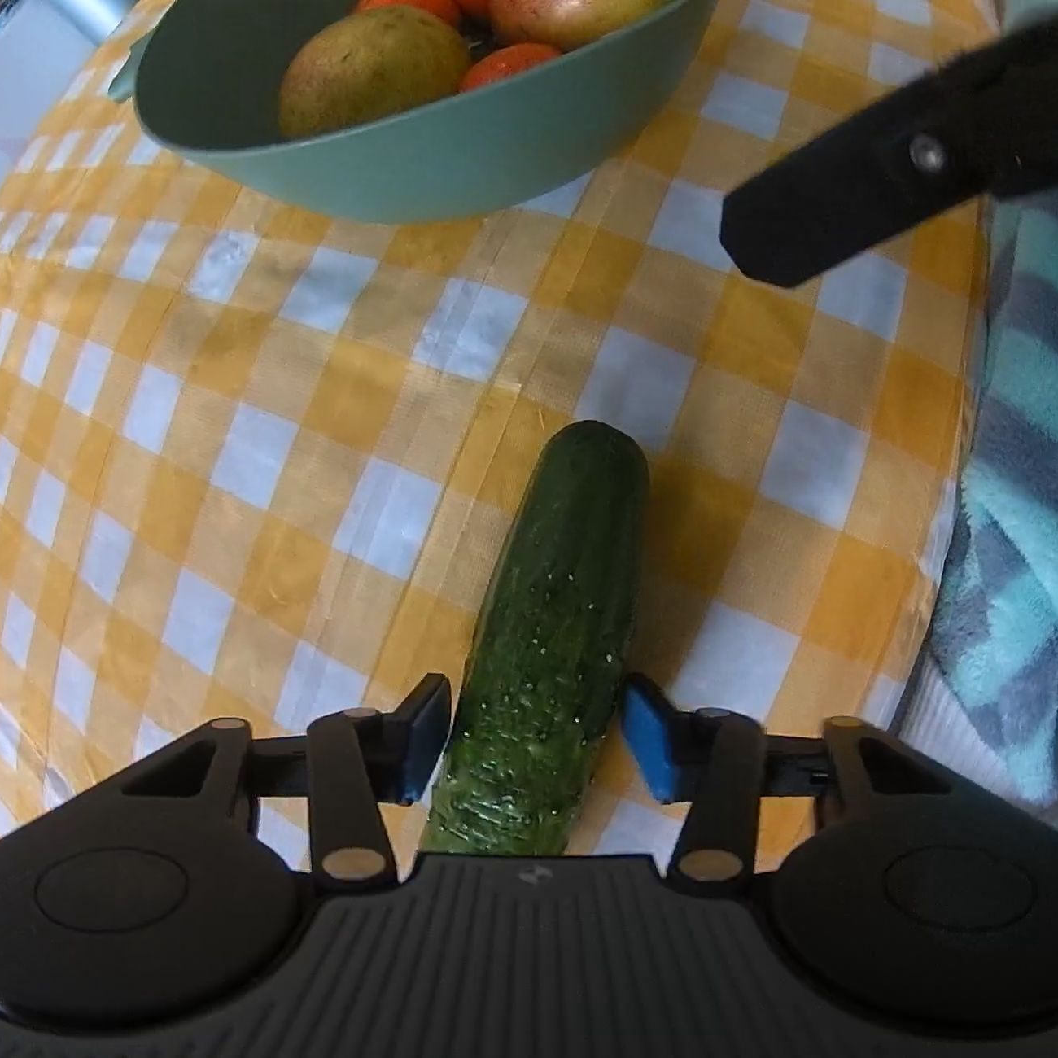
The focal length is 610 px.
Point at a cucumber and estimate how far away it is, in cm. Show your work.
Position in the image: (557, 642)
Edges: (474, 626), (626, 666)
Apparent size = sqrt((626 - 474)**2 + (666 - 626)**2) = 157 px
Real size ~ 3.6 cm
Depth = focal length * real size / apparent size = 610 * 3.6 / 157 = 14.0 cm
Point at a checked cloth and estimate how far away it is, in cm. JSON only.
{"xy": [206, 456], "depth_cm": 19.4}
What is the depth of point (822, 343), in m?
0.163
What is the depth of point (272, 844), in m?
0.179
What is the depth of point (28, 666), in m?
0.209
